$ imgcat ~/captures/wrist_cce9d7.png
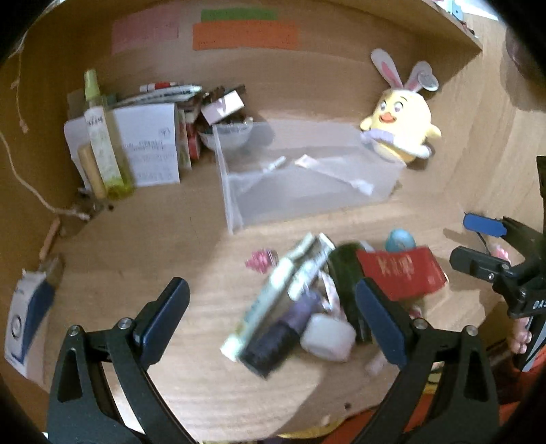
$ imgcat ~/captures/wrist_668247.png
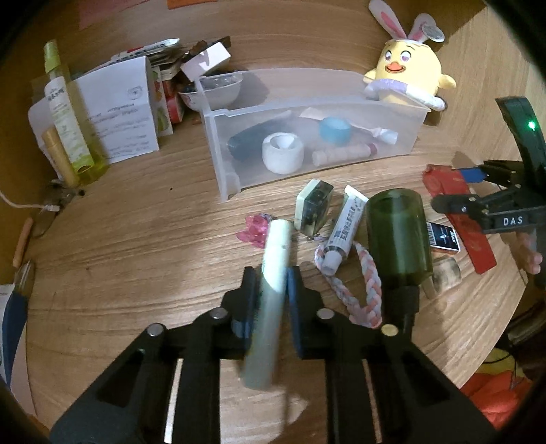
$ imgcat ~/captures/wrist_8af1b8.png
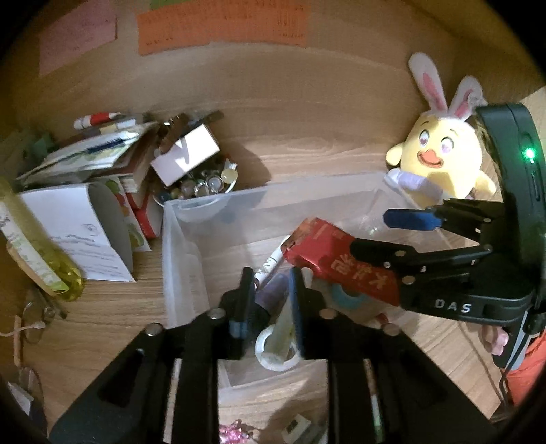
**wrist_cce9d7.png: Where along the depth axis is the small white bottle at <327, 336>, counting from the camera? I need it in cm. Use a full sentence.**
The small white bottle at <327, 336> lies at roughly 12.9 cm from the camera.

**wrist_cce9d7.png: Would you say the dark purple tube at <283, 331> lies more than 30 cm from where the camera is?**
no

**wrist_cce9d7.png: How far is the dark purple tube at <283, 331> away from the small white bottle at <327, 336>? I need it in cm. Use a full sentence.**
A string stretched from the dark purple tube at <283, 331> to the small white bottle at <327, 336> would measure 3.4 cm.

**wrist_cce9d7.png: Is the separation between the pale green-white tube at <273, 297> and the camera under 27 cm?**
yes

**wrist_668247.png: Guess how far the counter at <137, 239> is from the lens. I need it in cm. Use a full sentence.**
The z-distance from the camera to the counter at <137, 239> is 14.9 cm.

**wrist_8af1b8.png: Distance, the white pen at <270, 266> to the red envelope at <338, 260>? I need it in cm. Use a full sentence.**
Taking depth into account, the white pen at <270, 266> and the red envelope at <338, 260> are 6.7 cm apart.

